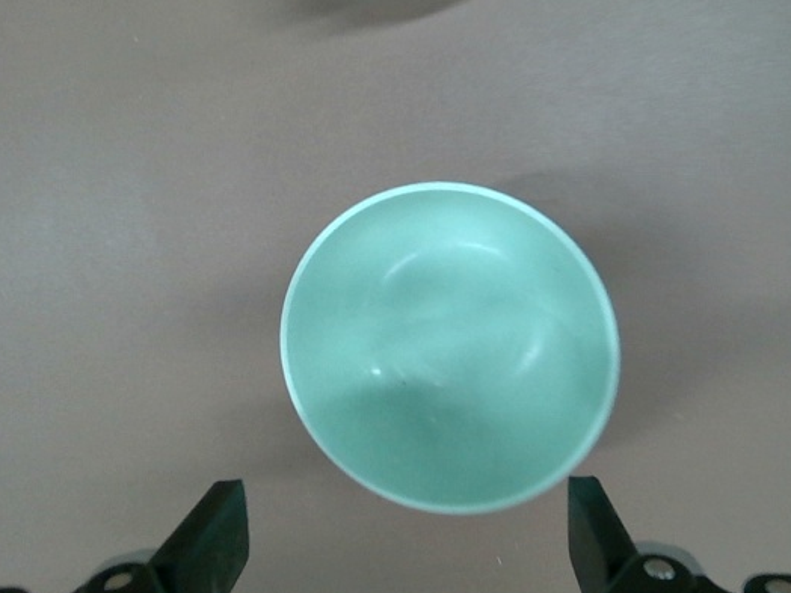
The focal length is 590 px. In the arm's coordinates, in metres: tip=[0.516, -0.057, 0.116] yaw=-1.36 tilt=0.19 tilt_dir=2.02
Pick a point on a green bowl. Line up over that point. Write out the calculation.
Green bowl: at (450, 346)
Going straight down, the gripper lands at: (468, 365)
Gap right in the picture ≈ -0.008 m
Gap up in the picture ≈ 0.010 m
Picture right, in the arm's axes = (cos(yaw), sin(yaw)) = (cos(-1.36), sin(-1.36)) = (0.209, -0.978)
Picture up, in the arm's axes = (-sin(yaw), cos(yaw)) = (0.978, 0.209)
Move = gap right × picture right + gap up × picture up = -0.008 × (0.209, -0.978) + 0.010 × (0.978, 0.209) = (0.008, 0.010) m
Goal = tip + move = (0.516, -0.057) + (0.008, 0.010) = (0.524, -0.047) m
Distance to move = √(0.008² + 0.010²) = 0.013 m
Lined up before the move (within 0.02 m)? 0.013 < 0.02, so yes
